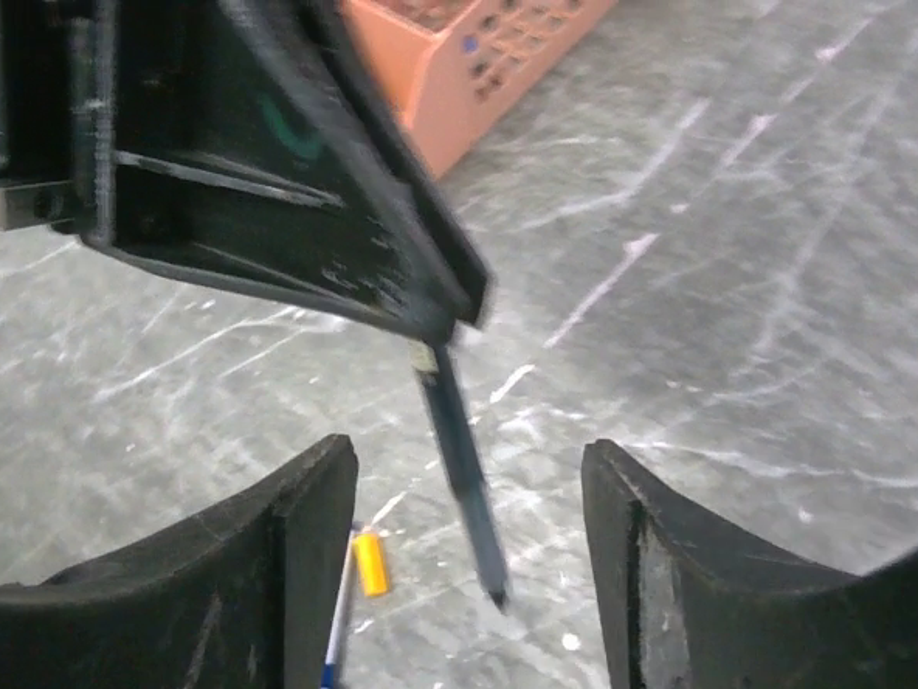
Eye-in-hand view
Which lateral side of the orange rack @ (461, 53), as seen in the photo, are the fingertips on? right
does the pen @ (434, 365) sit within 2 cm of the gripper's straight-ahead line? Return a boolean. true
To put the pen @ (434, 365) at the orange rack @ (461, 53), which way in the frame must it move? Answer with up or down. up
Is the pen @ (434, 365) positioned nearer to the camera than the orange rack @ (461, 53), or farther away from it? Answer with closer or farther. closer
